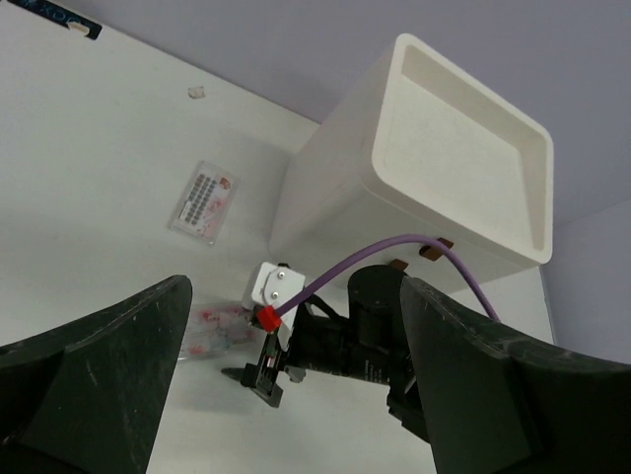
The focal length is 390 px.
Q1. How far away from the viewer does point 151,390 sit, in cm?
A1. approximately 11.5 centimeters

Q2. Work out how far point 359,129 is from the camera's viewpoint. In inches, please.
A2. approximately 16.6 inches

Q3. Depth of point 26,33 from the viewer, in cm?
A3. approximately 50.5 centimeters

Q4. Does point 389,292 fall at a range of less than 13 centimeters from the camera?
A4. no

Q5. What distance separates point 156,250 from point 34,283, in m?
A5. approximately 0.133 meters

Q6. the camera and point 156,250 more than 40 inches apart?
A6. no

